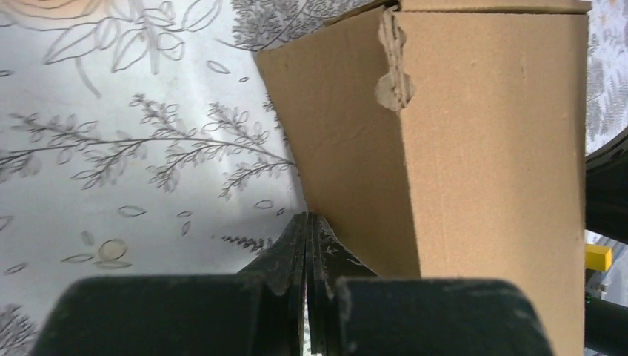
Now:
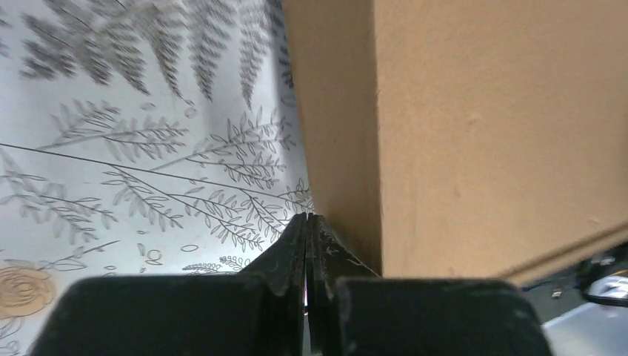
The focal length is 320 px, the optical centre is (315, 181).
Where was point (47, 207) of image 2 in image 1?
out of view
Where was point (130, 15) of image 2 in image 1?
out of view
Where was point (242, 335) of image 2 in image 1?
on the gripper
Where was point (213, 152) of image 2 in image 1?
out of view
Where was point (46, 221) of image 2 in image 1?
out of view
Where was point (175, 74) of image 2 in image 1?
out of view
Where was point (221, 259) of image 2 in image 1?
out of view
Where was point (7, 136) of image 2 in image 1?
out of view
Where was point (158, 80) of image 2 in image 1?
out of view
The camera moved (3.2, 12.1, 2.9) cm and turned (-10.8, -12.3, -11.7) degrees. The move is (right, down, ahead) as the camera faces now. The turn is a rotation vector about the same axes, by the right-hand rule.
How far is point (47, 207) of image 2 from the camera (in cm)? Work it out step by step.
Same point in image 1: out of view, so can't triangulate
Estimated depth ≈ 13.2 cm
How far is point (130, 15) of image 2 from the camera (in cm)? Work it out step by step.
Same point in image 1: out of view, so can't triangulate
Estimated depth ≈ 12.1 cm
